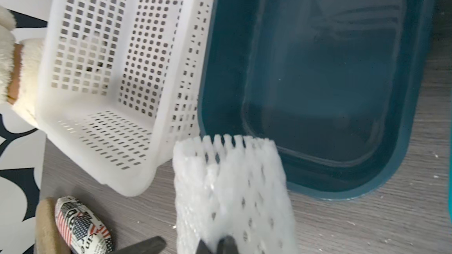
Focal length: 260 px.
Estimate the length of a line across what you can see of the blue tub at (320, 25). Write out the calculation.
Physical size: about 16.0 cm
Edges: (214, 5), (429, 36)
Apparent size = sqrt((429 - 214)^2 + (36 - 5)^2) = 217 px
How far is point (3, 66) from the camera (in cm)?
35.6
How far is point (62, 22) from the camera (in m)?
0.362
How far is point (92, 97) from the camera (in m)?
0.404
